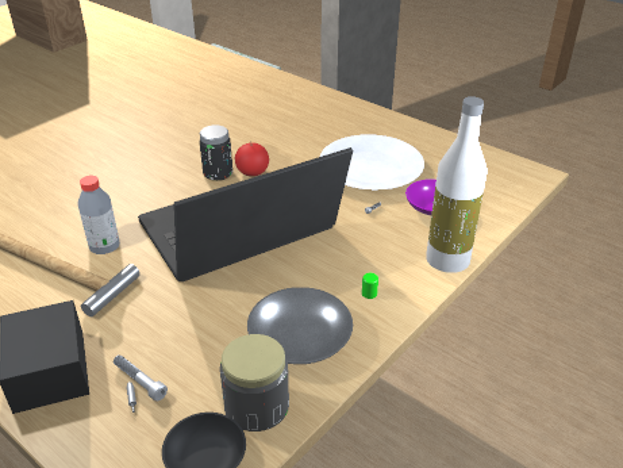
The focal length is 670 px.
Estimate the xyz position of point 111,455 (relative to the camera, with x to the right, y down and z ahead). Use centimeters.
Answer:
(-25.8, 28.5, 86.4)

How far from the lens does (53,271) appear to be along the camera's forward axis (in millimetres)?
1131

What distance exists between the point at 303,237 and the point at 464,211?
0.981ft

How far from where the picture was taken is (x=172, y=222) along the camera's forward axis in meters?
1.240

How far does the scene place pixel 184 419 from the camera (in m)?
0.879

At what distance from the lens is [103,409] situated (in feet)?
3.023

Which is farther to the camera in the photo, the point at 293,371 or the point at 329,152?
the point at 329,152

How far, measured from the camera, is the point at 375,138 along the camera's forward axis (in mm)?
1477

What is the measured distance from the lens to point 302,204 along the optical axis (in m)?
1.138

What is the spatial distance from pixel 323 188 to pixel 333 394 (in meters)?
0.357

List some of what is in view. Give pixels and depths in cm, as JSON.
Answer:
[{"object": "laptop", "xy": [249, 215], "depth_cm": 108.4}, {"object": "plate", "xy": [379, 161], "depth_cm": 142.4}, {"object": "jar", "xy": [215, 153], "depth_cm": 132.6}, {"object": "box", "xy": [42, 357], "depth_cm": 90.3}]

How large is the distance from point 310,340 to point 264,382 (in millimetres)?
193

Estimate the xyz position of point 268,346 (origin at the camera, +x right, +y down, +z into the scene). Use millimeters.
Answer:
(-57, 147, 875)

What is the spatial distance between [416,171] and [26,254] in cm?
75.6

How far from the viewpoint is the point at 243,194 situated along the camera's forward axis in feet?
3.395

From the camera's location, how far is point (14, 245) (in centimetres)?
116.6
